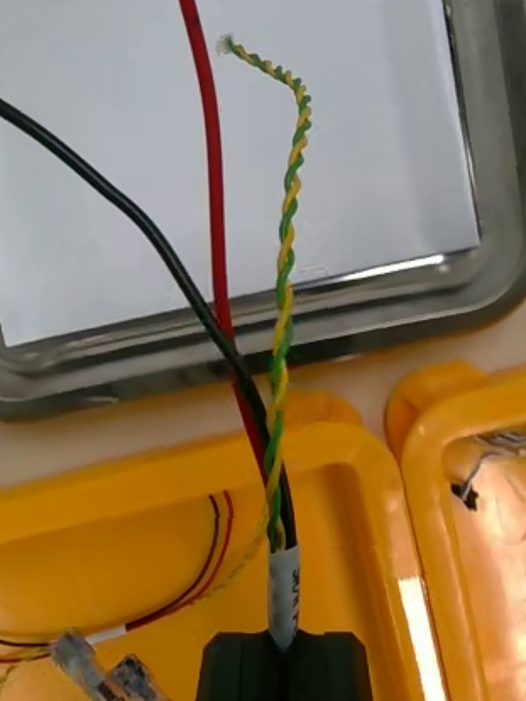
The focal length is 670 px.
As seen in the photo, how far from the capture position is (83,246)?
287 millimetres

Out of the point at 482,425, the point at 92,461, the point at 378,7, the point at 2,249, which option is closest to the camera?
the point at 482,425

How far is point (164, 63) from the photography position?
269 millimetres

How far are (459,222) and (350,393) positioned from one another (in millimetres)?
90

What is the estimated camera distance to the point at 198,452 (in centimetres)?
24.2

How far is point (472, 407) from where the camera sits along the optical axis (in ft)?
0.778

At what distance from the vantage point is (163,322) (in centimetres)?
29.4

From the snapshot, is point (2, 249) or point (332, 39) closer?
point (332, 39)

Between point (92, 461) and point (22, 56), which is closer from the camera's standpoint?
point (22, 56)

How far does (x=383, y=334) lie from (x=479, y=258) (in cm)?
5.8

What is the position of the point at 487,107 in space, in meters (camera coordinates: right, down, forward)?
(0.089, -0.096, 0.258)

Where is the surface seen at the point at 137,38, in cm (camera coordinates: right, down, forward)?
(-5.1, -12.6, 26.6)

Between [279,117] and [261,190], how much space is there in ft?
0.101

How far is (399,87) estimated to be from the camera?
0.271 m

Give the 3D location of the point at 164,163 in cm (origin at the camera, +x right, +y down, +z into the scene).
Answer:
(-4.1, -7.8, 27.8)

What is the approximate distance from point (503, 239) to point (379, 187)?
0.056 meters

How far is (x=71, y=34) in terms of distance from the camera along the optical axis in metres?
0.266

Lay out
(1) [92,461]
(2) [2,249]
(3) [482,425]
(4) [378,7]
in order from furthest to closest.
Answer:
(1) [92,461]
(2) [2,249]
(4) [378,7]
(3) [482,425]

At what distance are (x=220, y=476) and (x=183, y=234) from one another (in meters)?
0.106

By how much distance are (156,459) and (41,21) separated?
0.180 metres

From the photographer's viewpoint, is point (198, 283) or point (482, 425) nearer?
point (482, 425)

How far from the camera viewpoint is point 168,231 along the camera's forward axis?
0.285m

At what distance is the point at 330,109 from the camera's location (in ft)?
0.896
